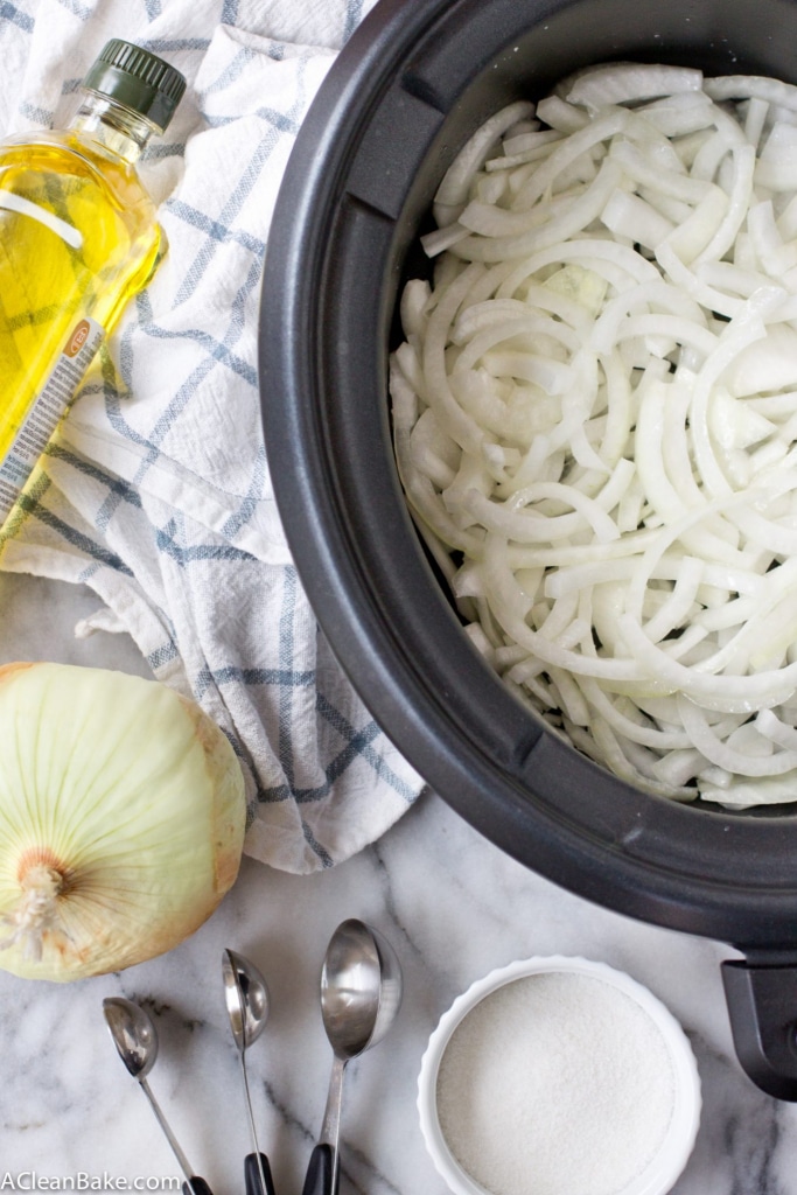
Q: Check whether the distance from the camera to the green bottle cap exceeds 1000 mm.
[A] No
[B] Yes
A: A
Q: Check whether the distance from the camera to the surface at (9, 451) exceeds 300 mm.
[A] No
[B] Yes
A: B
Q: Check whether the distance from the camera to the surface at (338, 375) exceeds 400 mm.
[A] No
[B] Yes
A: B
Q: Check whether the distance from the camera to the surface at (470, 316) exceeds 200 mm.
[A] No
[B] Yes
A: B
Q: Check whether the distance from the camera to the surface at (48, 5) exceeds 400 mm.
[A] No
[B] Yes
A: B
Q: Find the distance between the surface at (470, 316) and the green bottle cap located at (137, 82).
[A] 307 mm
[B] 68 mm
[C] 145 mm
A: C
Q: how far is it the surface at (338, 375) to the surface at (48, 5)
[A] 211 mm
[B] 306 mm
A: A
